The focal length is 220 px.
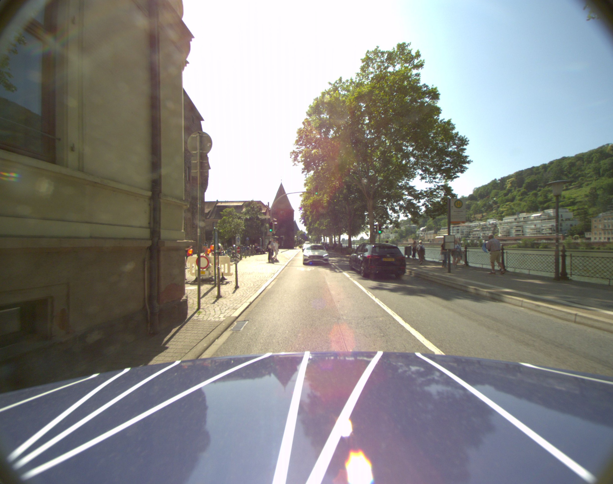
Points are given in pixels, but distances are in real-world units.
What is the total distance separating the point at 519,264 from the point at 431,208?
11.3m

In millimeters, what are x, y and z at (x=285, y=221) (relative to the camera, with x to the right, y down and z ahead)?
(-6664, -6931, 63782)

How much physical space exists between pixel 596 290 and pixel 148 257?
13.2 meters

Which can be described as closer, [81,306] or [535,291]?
[81,306]

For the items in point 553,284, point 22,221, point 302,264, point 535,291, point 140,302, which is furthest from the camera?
point 302,264

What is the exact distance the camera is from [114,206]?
310cm

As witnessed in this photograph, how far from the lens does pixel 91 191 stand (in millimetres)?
2731

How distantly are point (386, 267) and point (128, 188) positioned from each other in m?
7.78

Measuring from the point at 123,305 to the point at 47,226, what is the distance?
4.50 ft

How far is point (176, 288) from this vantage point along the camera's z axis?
4.10m

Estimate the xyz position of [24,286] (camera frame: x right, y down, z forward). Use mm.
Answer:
(-2871, 428, 2183)

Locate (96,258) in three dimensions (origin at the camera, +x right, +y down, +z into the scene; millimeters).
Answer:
(-2688, 174, 2733)

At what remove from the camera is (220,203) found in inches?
2880

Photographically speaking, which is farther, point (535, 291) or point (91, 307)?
point (535, 291)

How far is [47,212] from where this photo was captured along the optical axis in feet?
7.79

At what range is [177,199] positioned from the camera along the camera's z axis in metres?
4.18

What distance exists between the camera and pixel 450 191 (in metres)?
19.8

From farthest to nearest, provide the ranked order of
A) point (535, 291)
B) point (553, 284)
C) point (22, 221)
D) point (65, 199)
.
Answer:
point (553, 284), point (535, 291), point (65, 199), point (22, 221)

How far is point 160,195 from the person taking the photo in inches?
148

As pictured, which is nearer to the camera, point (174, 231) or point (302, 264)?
point (174, 231)

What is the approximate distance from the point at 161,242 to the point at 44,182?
1653mm

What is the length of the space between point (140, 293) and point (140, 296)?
0.04 meters

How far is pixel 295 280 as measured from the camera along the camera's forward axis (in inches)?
366
